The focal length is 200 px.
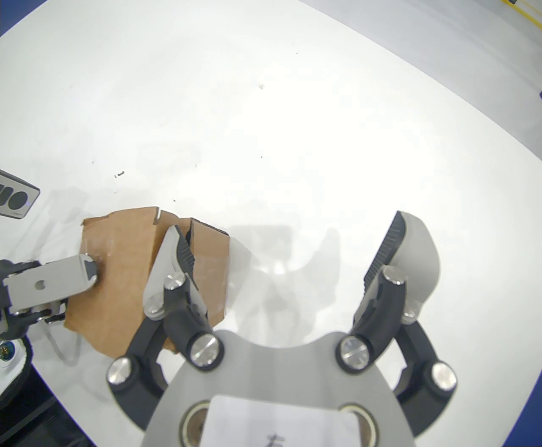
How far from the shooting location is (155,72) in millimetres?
274

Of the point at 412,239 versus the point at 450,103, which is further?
the point at 450,103

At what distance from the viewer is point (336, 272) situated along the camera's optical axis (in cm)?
21.1

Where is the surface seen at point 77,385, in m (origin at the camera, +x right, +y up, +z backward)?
(-0.198, -0.172, -0.176)

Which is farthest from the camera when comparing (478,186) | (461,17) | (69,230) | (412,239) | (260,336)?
(461,17)

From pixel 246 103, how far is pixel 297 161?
10.7 cm

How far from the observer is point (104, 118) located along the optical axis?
0.25 m

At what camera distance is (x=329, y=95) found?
0.27m

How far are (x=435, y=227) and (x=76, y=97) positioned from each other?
49.9cm

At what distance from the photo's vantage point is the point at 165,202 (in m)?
0.23

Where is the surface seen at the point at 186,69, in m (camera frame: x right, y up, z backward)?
(-0.125, 0.205, -0.277)

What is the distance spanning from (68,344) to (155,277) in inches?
8.53

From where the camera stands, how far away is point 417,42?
1.20 m

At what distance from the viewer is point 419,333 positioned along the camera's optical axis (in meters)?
0.07

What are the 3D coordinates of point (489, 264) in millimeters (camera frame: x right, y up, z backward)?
(241, -57, -215)

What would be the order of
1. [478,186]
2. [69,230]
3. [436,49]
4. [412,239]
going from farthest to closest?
1. [436,49]
2. [478,186]
3. [69,230]
4. [412,239]

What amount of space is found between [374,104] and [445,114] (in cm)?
9.9

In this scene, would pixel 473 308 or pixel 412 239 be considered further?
pixel 473 308

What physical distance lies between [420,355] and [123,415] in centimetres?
26.5

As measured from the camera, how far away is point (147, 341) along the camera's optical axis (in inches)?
2.88

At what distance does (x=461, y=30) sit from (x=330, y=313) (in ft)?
6.94

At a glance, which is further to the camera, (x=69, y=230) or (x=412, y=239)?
(x=69, y=230)

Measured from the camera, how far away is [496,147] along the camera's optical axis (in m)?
0.25
